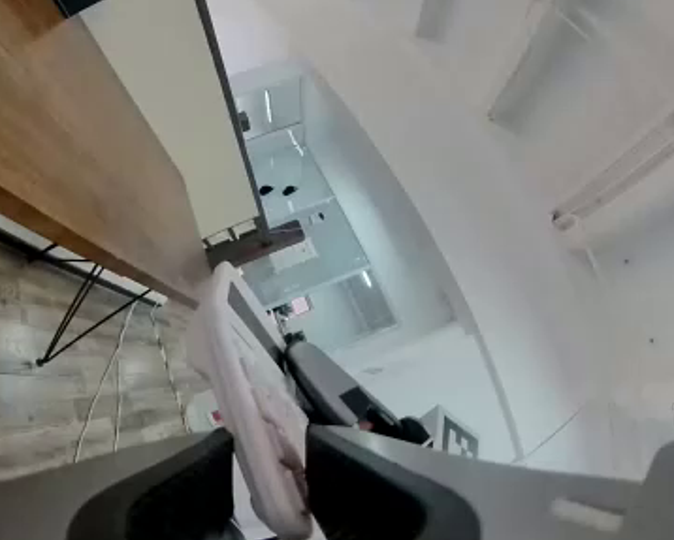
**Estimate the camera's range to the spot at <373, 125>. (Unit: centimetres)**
248.8

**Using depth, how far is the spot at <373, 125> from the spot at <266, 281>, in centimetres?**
241.0

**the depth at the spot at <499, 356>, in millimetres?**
1952

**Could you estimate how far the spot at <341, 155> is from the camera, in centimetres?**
428.2

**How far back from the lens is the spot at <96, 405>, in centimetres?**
85.6

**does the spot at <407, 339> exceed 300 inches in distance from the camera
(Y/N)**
N

